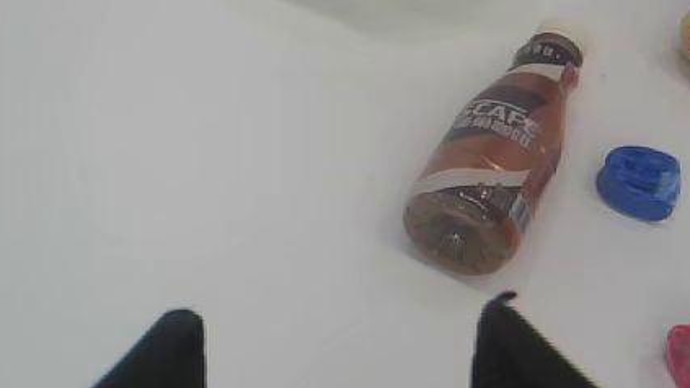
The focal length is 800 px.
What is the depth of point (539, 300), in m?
0.40
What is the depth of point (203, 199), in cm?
42.8
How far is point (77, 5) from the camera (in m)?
0.52
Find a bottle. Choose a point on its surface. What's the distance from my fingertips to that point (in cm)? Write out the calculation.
Where the fingertips would meet: at (338, 365), depth ≈ 12.0 cm
Bottle: at (477, 193), depth ≈ 36.5 cm
Forward = object depth - fingertip depth = 36.5 - 12.0 = 24.5 cm
Right of the fingertips ≈ 6.8 cm
Down from the fingertips ≈ -1.4 cm
Distance = sqrt(forward^2 + right^2 + down^2) = sqrt(24.5^2 + 6.8^2 + (-1.4)^2) = 25.5 cm
